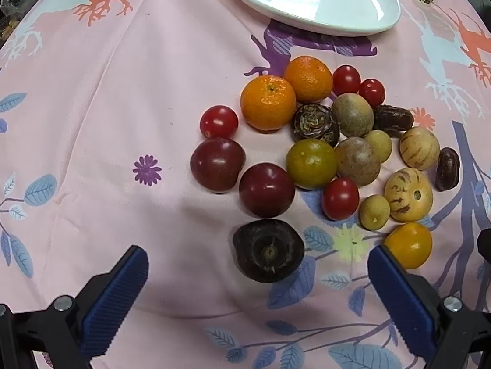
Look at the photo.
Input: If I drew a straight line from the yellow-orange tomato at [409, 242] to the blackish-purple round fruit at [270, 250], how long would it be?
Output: approximately 4.3 in
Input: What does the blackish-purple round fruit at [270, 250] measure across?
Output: approximately 1.9 in
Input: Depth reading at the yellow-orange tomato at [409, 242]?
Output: approximately 7.0 in
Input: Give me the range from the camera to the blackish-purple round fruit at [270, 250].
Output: approximately 6.9 in
